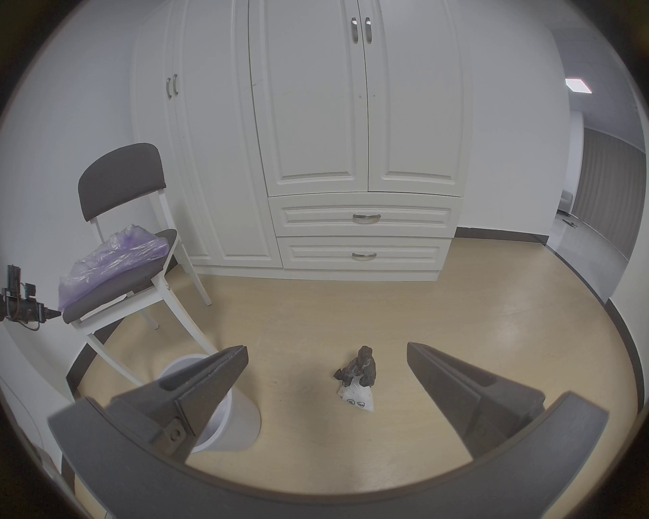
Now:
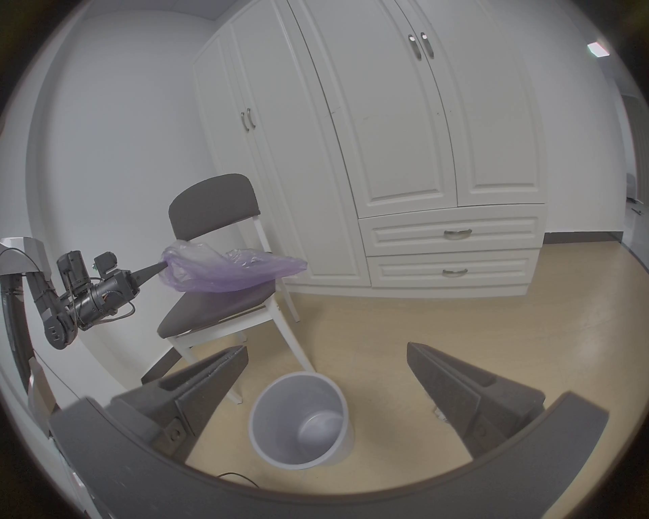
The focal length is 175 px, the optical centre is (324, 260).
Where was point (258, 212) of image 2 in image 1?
[163, 185]
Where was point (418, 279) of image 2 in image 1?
[329, 262]
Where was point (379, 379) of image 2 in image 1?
[284, 361]
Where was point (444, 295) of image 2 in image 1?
[355, 278]
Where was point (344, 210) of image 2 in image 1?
[255, 188]
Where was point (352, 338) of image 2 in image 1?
[261, 320]
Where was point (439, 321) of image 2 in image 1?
[347, 303]
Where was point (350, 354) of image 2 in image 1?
[258, 336]
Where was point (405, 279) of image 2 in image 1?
[316, 261]
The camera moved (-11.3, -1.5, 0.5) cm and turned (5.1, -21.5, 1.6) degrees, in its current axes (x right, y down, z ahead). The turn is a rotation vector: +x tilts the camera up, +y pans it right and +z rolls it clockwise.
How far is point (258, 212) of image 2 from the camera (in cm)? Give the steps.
Same point in image 1: (163, 185)
Lens distortion: too large to triangulate
Estimated depth ≈ 67.8 cm
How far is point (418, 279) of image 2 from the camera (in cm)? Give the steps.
Same point in image 1: (329, 262)
Lens distortion: too large to triangulate
Estimated depth ≈ 75.3 cm
